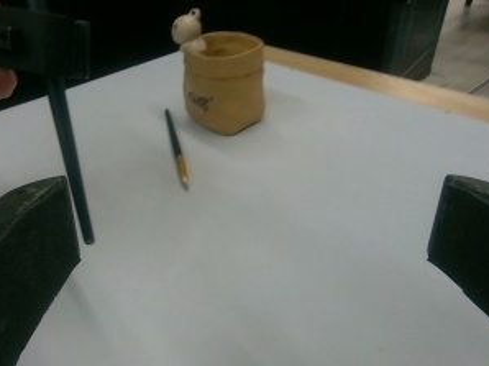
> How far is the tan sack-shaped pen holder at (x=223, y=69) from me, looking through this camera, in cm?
about 30.9 centimetres
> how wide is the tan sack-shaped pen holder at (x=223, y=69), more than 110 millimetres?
no
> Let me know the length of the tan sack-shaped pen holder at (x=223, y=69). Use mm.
about 104 millimetres
